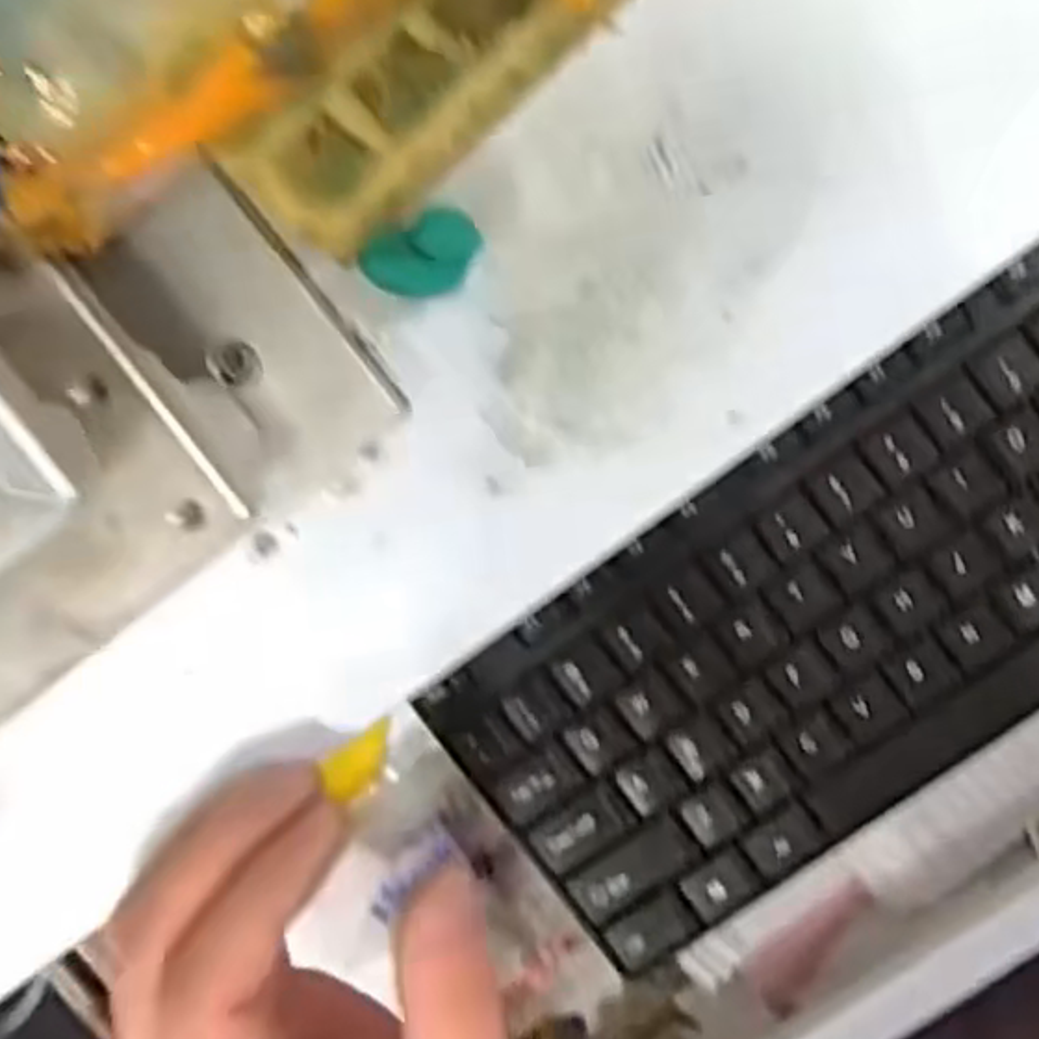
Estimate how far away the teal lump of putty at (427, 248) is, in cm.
25.6
